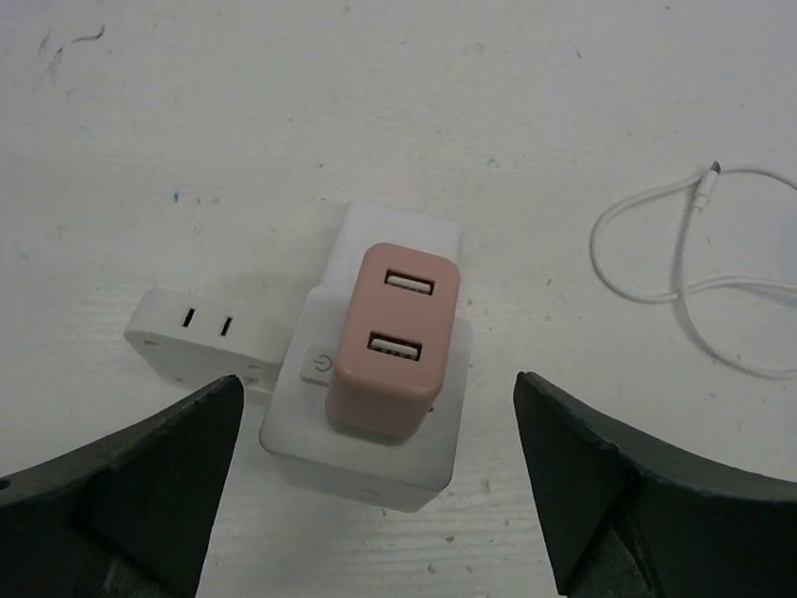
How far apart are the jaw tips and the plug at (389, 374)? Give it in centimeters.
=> 3.0 cm
